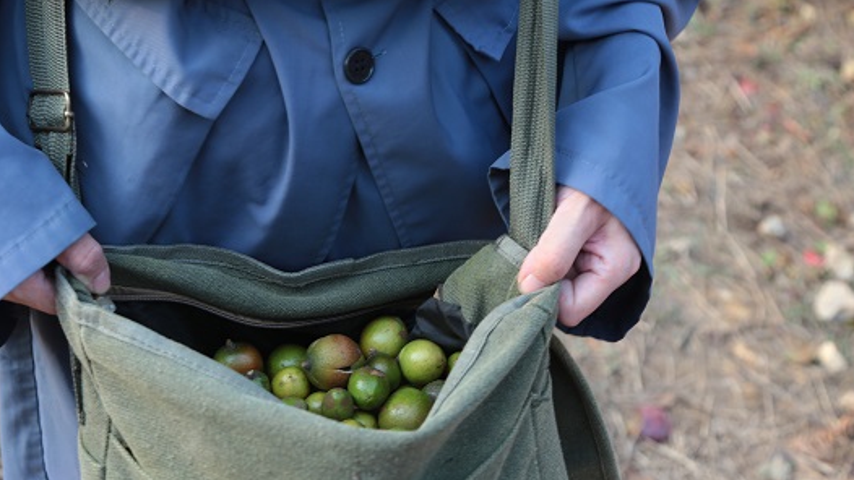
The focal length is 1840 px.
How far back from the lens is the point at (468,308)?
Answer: 4.2 feet
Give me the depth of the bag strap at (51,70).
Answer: 4.0 feet
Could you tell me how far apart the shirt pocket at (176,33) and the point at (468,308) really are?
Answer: 0.9 feet
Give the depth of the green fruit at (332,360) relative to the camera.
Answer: 4.3 feet
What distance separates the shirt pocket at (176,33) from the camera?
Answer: 3.9 feet
